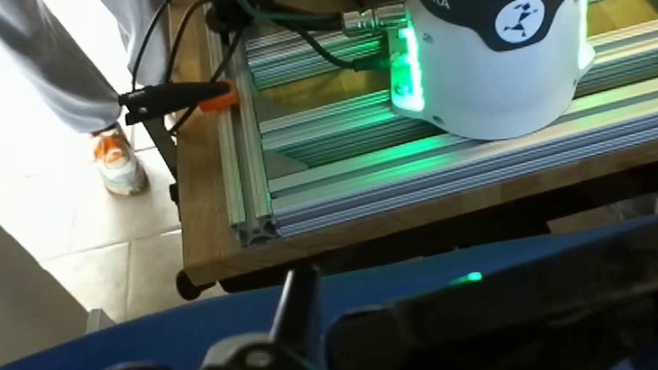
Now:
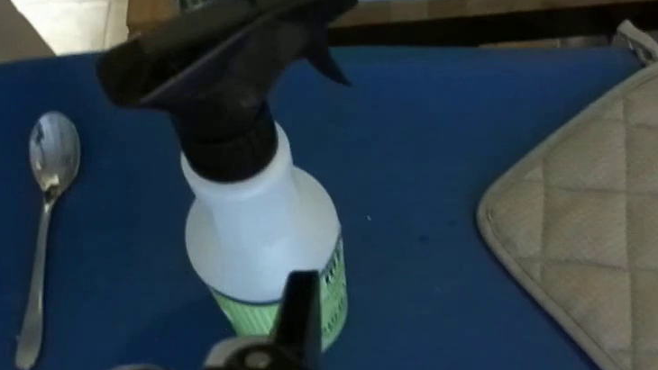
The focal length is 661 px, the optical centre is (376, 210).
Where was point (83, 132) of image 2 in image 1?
out of view
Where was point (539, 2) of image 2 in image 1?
[614, 164]
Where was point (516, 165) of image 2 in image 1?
out of view
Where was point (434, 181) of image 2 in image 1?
out of view
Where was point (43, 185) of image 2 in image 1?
out of view
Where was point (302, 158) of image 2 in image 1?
out of view
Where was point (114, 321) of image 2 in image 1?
out of view
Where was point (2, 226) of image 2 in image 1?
out of view
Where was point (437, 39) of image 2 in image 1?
[508, 221]
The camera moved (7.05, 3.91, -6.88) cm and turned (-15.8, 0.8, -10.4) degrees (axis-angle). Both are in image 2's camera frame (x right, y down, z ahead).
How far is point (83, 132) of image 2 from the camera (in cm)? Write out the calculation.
Same point in image 1: out of view, so can't triangulate
Depth by eye ≈ 46.8 cm
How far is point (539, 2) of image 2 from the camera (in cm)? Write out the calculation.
Same point in image 1: (614, 164)
Lens distortion: small
Without the rotation = (614, 164) rotated by (15.8, -0.8, 10.4) degrees = (637, 21)
Disparity in x = 637 - 539 = 98 px
Pixels from centre = 637 - 376 = 261 px
Depth = (focal length · move right - pixels from centre · move ahead) / disparity = (661 · 7.05 - 261 · (-6.88)) / 98 = (4660.05 - (-1795.68)) / 98 = 6455.73 / 98 = 65.9 cm
